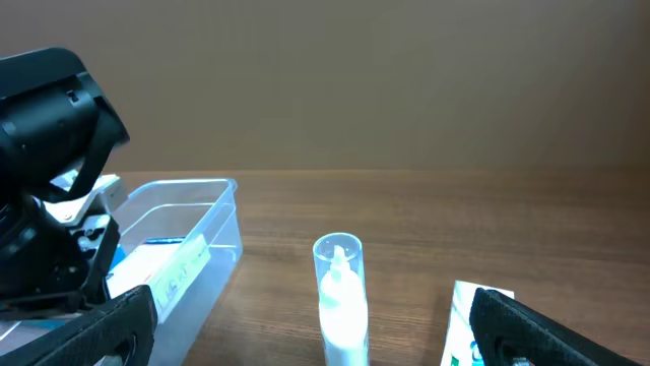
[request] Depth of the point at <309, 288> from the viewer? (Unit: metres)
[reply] It's roughly 0.354 m from the lens.
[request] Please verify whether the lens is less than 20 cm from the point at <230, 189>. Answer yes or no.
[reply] no
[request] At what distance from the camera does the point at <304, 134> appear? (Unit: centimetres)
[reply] It's 61.5 cm away.
